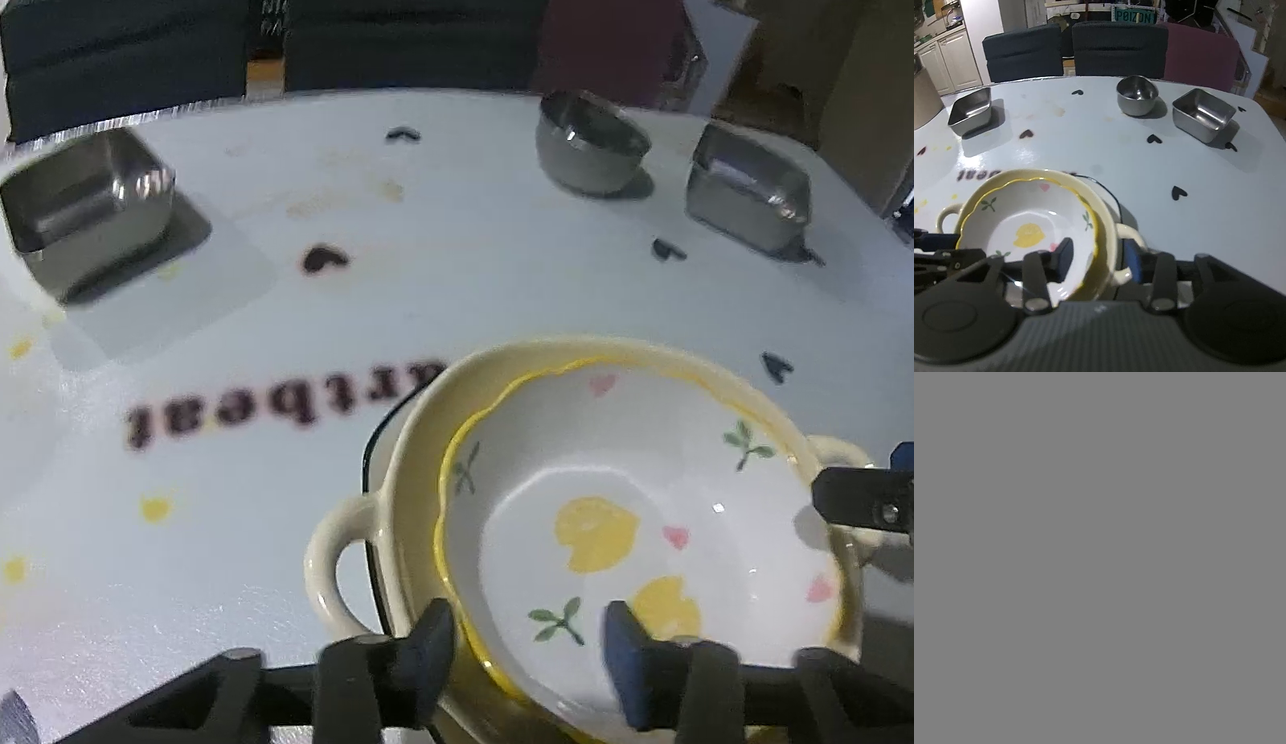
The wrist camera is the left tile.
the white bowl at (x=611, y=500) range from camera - 22.3 centimeters
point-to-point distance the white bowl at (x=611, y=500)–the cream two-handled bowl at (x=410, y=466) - 8.5 centimeters
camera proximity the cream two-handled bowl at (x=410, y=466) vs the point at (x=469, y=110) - the cream two-handled bowl at (x=410, y=466)
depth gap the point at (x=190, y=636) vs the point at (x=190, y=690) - 12.0 centimeters
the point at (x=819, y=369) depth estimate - 35.9 centimeters
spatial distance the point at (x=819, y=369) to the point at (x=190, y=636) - 40.0 centimeters
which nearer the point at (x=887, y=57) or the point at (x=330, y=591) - the point at (x=330, y=591)
